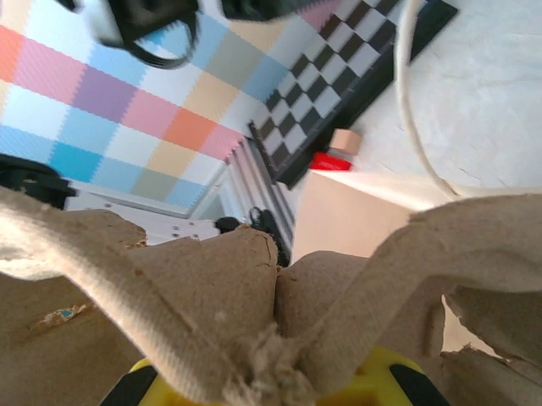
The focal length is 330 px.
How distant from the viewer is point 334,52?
53.5 centimetres

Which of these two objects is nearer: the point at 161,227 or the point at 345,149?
the point at 161,227

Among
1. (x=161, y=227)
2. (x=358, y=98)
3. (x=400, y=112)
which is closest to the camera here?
(x=161, y=227)

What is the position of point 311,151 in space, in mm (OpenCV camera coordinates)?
(72, -85, 542)

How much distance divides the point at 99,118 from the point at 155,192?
0.748 feet

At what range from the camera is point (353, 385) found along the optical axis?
0.057 m

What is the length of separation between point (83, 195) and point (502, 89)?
48.2 cm

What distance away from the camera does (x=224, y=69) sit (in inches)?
24.73

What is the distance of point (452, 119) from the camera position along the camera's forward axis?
406 mm

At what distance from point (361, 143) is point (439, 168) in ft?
0.424

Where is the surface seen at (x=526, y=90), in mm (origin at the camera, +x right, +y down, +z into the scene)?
(277, -121, 352)

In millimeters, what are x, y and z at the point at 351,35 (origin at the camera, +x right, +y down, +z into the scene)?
(131, -264, 516)

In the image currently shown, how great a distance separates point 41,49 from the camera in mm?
507

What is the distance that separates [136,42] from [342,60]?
49.6cm

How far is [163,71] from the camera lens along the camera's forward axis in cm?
59.2

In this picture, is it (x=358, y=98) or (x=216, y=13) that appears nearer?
(x=358, y=98)

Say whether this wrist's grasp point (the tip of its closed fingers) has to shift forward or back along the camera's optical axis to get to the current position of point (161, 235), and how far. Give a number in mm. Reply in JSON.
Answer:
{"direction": "forward", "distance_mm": 312}

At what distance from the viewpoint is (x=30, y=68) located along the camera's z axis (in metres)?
0.520

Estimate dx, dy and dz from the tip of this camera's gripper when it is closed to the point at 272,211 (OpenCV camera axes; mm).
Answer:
(8, -22, 531)

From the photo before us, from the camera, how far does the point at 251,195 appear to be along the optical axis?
68.7 centimetres

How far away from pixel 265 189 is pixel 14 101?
1.484 ft

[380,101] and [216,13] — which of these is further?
[216,13]

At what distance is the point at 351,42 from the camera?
51.2 centimetres

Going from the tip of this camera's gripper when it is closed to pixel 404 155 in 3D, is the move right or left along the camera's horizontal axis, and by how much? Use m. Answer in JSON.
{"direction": "right", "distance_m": 0.182}

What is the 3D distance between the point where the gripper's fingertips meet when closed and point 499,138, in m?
0.384

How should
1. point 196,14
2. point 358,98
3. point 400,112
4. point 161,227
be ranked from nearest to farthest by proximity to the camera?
point 196,14 < point 161,227 < point 400,112 < point 358,98

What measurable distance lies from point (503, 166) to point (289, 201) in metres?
0.326
